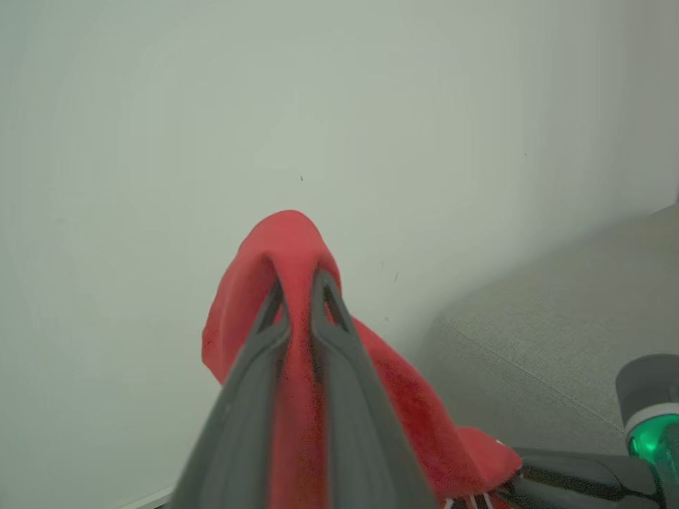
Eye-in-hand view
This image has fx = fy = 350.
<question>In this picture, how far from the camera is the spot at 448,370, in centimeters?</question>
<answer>about 60.2 cm</answer>
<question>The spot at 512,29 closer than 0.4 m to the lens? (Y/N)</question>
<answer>N</answer>
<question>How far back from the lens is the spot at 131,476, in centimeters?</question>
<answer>about 55.9 cm</answer>
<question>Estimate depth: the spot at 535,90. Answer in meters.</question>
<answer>about 0.795 m</answer>
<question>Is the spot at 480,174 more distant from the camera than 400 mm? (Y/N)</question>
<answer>Y</answer>
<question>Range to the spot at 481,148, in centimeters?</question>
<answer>about 76.8 cm</answer>
